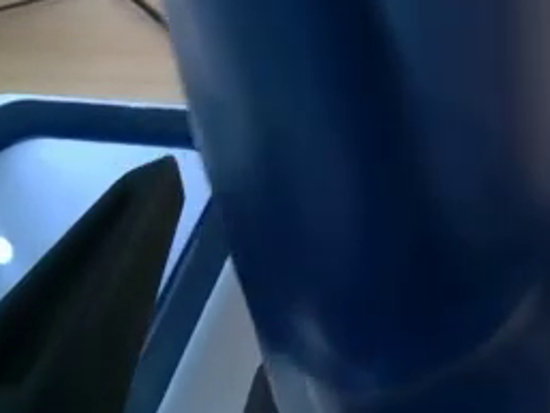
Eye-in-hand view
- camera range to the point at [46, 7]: 42.8 cm
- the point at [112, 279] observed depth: 9.7 cm
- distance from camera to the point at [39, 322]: 9.0 cm
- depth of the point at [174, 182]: 11.9 cm
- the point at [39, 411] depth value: 8.0 cm
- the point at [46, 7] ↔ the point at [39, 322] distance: 37.4 cm
